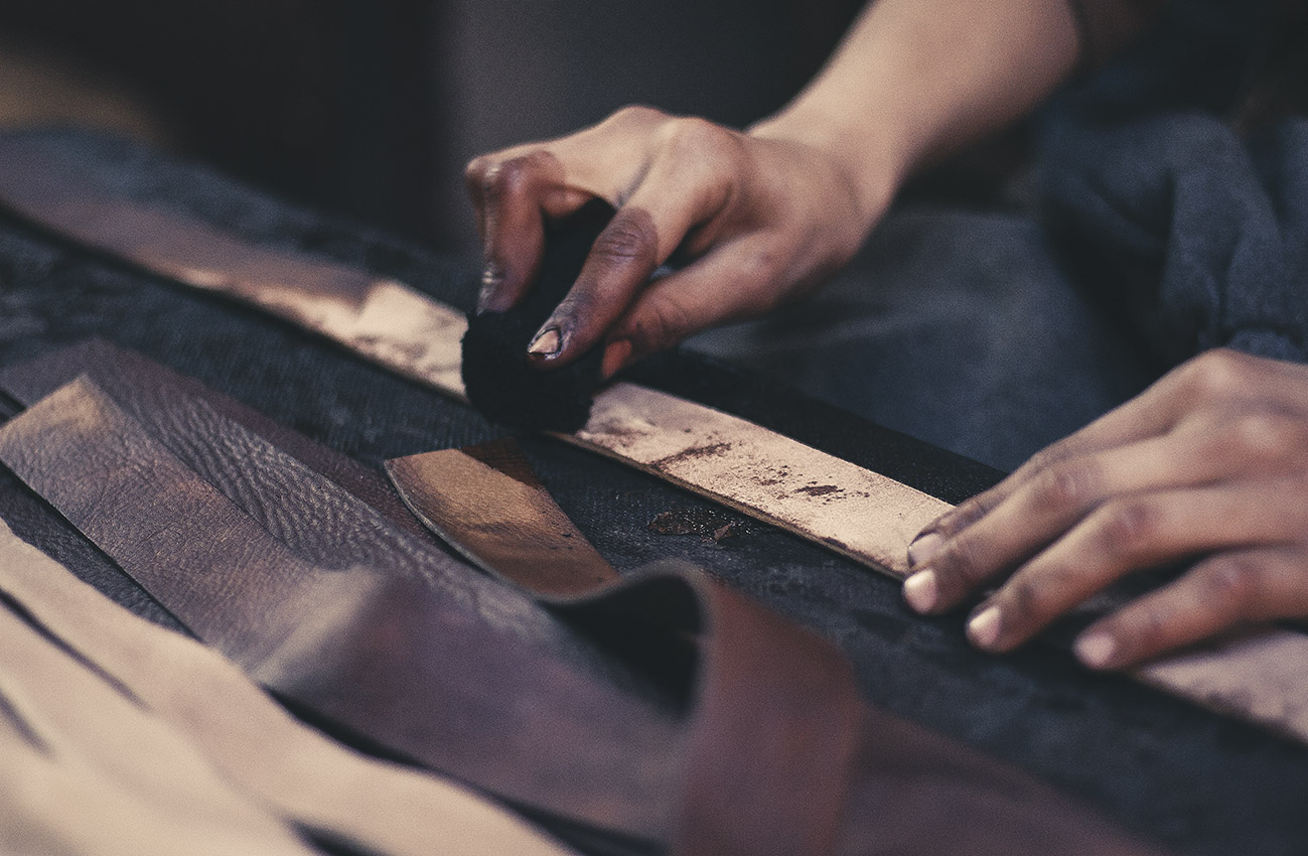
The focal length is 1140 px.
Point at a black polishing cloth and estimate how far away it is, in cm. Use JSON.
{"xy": [516, 330], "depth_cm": 36.3}
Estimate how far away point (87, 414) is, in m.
0.359
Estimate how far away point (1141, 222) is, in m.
0.440
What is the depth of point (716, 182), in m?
0.406
